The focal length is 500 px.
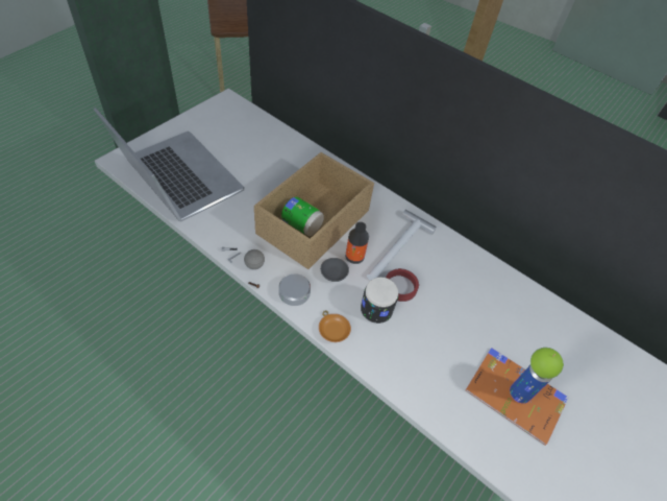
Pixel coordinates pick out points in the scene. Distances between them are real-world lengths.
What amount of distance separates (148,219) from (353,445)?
1447 mm

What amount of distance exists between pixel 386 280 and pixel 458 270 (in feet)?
0.909

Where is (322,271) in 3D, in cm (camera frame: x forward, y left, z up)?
(138.3, 3.0, -5.9)

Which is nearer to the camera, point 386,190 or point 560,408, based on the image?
point 560,408

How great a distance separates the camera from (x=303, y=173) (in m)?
1.491

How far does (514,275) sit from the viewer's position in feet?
4.759

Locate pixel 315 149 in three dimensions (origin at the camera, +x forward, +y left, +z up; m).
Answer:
(1.713, 0.063, 0.345)

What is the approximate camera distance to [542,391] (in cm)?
122.3

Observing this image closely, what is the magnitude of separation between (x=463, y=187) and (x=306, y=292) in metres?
0.629

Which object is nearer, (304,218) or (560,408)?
(560,408)

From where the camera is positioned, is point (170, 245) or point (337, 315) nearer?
point (337, 315)

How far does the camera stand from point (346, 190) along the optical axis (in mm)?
1550

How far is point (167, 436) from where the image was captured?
1.839 meters

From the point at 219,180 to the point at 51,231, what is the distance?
4.165 ft

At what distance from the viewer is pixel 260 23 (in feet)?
5.739

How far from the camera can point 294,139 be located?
1.737m

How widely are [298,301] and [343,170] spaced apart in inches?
17.27

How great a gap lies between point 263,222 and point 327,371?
0.887 metres

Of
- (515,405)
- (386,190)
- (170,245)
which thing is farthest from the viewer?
(170,245)

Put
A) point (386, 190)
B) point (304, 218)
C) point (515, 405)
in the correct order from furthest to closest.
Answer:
point (386, 190)
point (304, 218)
point (515, 405)

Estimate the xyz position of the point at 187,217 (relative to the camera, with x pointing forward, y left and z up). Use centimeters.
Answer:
(146.9, 43.1, 9.7)

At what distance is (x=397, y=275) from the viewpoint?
1.408 metres

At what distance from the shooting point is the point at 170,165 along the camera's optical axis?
158.9 centimetres
